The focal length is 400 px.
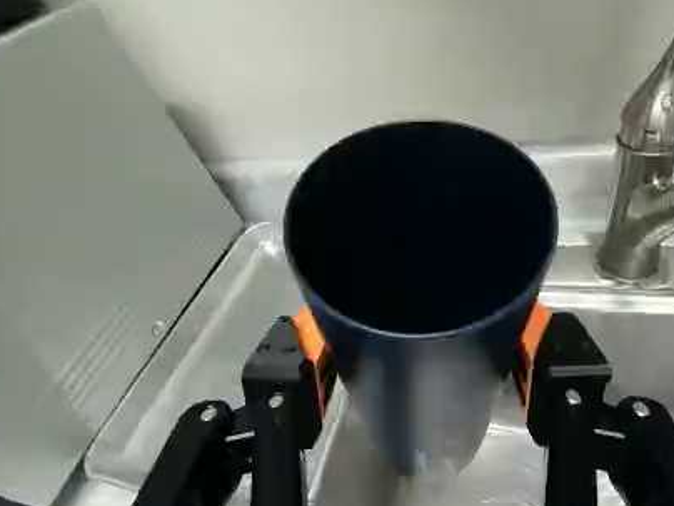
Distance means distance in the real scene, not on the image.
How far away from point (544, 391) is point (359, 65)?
0.394 meters

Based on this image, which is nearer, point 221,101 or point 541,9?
point 541,9

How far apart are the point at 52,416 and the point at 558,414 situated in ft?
1.376

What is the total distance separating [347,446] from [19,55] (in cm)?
42.5

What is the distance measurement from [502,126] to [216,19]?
0.330 meters

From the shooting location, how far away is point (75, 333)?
0.409 metres

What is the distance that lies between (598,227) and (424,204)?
0.363 meters

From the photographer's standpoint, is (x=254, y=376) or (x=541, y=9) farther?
(x=541, y=9)

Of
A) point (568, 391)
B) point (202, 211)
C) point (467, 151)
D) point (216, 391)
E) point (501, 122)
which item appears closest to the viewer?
point (568, 391)

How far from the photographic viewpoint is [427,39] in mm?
375

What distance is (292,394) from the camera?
13.1cm

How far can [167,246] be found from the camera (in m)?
0.490

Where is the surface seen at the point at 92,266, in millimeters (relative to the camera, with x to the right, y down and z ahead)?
(-218, 11, 419)

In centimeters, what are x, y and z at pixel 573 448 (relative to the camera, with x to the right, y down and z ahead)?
(6.3, 5.3, 10.0)

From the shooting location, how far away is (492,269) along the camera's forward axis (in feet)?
0.524

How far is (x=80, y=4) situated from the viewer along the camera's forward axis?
392mm

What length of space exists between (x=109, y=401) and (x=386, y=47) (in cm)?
43.8

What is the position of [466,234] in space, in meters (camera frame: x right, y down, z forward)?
(0.054, -0.007, 0.162)

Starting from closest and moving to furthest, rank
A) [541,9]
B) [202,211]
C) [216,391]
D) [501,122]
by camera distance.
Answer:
1. [541,9]
2. [501,122]
3. [216,391]
4. [202,211]

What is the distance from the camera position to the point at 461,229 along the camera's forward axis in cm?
16.2

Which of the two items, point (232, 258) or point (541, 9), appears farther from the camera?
point (232, 258)

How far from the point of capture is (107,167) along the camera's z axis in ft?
1.394

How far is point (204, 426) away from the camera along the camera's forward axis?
12.9 cm
